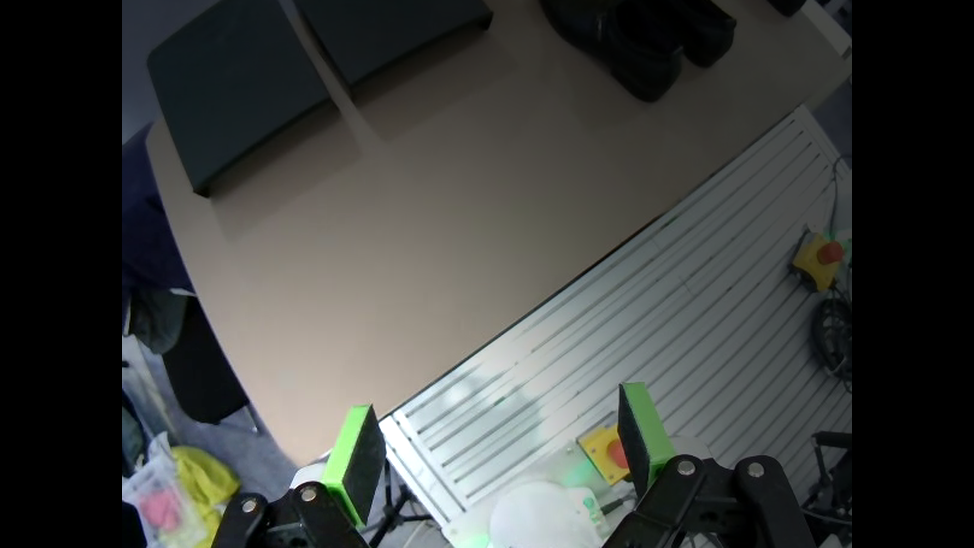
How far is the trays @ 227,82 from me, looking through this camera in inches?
18.0
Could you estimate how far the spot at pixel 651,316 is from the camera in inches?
25.5
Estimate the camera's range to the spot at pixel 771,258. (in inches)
26.2
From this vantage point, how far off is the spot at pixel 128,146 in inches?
28.6
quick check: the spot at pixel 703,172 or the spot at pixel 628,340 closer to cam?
spot at pixel 703,172
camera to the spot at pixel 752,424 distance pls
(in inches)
24.3
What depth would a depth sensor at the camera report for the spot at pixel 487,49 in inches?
22.4
